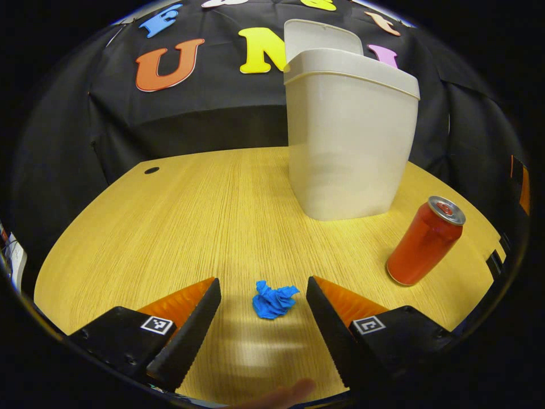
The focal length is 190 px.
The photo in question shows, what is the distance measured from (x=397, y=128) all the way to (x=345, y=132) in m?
0.084

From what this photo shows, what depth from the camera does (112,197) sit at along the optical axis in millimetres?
340

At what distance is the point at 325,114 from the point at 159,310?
0.832 ft

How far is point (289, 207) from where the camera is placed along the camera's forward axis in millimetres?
294

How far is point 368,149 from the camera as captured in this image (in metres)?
0.202

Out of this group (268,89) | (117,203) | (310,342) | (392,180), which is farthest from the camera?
(268,89)

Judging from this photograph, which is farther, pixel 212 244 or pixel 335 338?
pixel 212 244

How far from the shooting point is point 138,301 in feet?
0.437

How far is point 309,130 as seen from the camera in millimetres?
202

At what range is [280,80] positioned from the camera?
0.486 meters

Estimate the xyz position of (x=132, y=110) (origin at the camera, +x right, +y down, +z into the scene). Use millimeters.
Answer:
(-536, -424, 451)

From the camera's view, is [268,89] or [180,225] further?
[268,89]

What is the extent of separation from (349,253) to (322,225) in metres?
0.064

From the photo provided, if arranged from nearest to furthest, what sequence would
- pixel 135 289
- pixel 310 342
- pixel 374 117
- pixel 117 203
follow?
1. pixel 310 342
2. pixel 135 289
3. pixel 374 117
4. pixel 117 203

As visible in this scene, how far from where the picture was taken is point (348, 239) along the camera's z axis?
9.06 inches

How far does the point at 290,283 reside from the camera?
0.567 ft

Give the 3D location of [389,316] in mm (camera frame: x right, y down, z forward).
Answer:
(65, 68, 65)

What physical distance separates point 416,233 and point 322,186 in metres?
0.141

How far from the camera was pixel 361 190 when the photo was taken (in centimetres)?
24.2

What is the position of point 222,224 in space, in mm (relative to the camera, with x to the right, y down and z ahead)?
(-72, 33, 256)

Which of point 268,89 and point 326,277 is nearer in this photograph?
point 326,277

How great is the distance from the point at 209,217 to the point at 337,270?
0.202m
